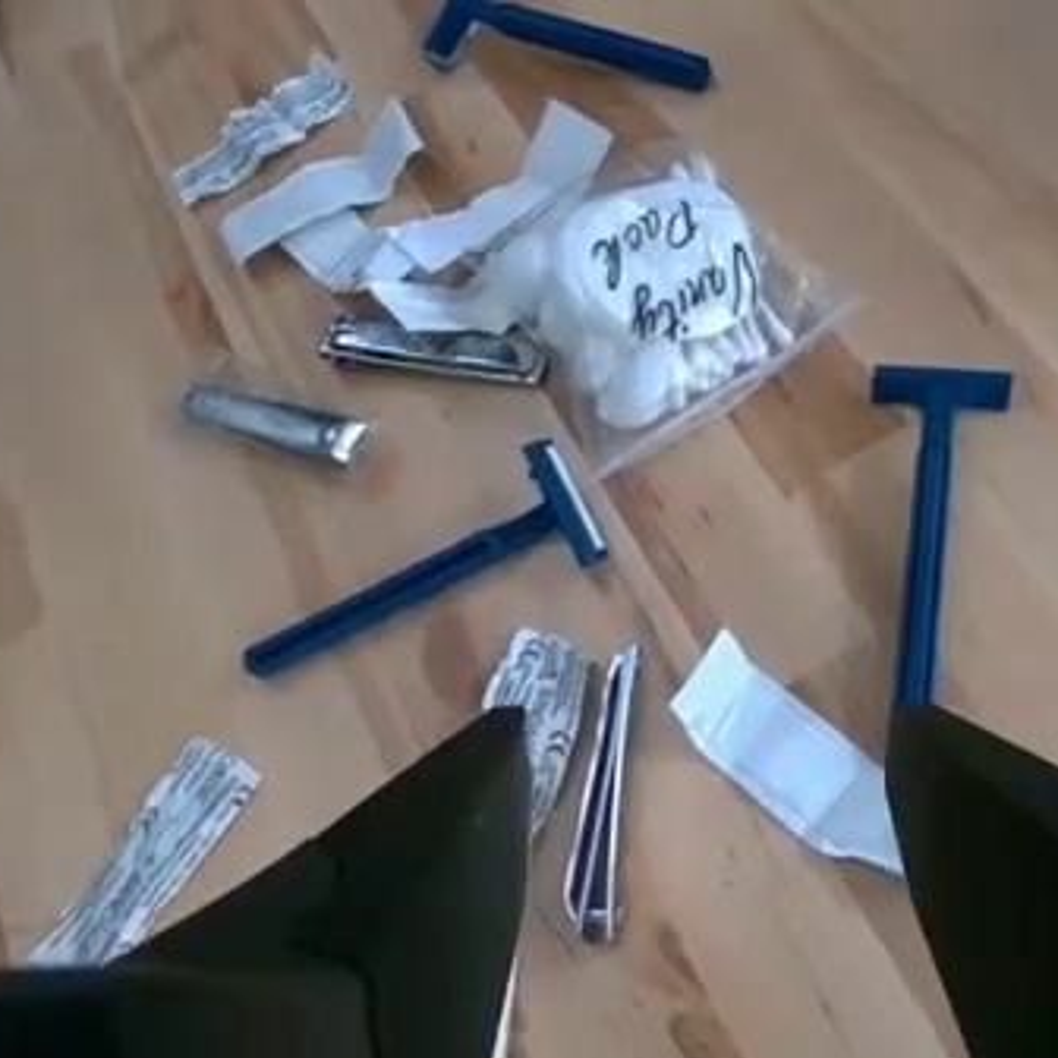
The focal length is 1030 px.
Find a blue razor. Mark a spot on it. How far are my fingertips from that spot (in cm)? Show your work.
Where the fingertips would meet: at (727, 742), depth ~ 10.9 cm
Blue razor: at (562, 514), depth ~ 29.9 cm
Forward = object depth - fingertip depth = 29.9 - 10.9 = 19.0 cm
Right of the fingertips ~ -3.0 cm
Down from the fingertips ~ -3.4 cm
Straight-line distance = sqrt(forward**2 + right**2 + down**2) = sqrt(19.0**2 + (-3.0)**2 + (-3.4)**2) = 19.5 cm
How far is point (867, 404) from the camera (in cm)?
30.8
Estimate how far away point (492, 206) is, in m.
0.358
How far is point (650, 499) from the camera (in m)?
0.310
